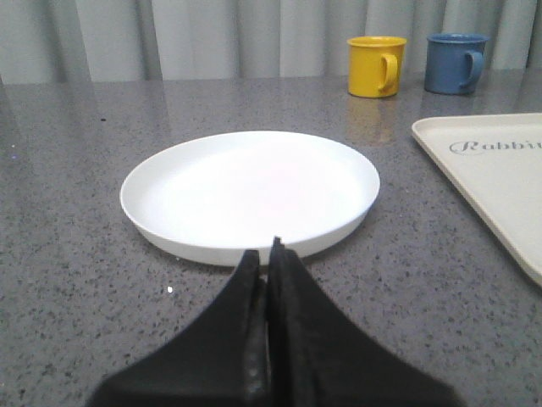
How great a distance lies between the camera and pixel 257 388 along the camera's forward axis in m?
0.063

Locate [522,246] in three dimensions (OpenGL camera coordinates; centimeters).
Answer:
(14.8, -3.6, -24.7)

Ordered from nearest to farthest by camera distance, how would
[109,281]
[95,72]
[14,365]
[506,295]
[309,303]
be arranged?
[309,303]
[14,365]
[506,295]
[109,281]
[95,72]

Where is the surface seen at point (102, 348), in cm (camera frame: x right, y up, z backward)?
(-7.8, -7.5, -19.3)

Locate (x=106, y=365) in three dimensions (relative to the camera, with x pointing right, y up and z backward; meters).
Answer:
(-0.073, -0.080, -0.184)

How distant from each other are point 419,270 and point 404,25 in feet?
1.808

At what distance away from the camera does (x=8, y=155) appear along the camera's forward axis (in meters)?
0.416

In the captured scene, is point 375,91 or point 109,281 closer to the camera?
point 109,281

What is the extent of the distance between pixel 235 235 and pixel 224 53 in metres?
0.488

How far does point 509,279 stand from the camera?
0.739 ft

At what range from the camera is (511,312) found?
204mm

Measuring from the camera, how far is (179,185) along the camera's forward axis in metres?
0.341

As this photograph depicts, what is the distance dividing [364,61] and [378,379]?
530 millimetres

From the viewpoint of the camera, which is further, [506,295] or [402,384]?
[506,295]

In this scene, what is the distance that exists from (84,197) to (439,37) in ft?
1.680

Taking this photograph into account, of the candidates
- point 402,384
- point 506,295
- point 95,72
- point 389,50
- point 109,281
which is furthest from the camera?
point 95,72

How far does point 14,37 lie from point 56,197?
474 millimetres

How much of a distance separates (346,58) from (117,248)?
55.2 cm

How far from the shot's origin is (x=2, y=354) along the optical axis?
0.629 ft

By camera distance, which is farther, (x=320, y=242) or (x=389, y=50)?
(x=389, y=50)

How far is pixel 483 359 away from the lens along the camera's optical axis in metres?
0.180

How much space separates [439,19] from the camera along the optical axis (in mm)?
679

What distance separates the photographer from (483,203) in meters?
0.293
